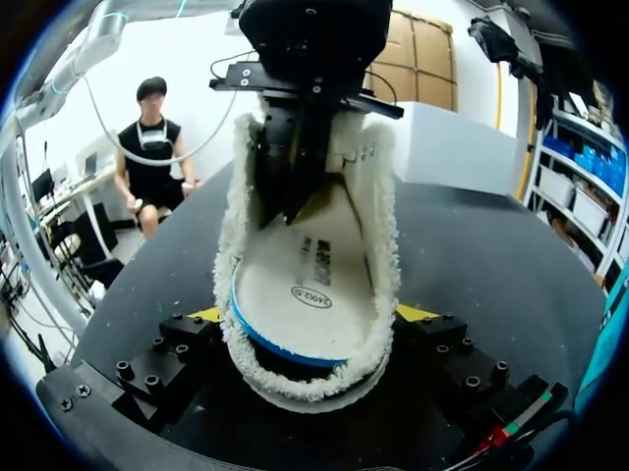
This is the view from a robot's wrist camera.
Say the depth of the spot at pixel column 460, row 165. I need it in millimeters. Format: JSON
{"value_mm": 302}

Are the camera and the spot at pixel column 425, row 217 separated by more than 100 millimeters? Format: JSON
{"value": true}

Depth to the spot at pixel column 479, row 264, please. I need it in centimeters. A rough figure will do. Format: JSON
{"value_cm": 15}

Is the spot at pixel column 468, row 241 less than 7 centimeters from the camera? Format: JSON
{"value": false}

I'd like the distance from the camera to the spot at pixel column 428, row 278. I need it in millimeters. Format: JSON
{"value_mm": 142}

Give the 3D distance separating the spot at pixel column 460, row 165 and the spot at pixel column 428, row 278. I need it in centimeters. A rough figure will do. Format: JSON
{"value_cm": 29}

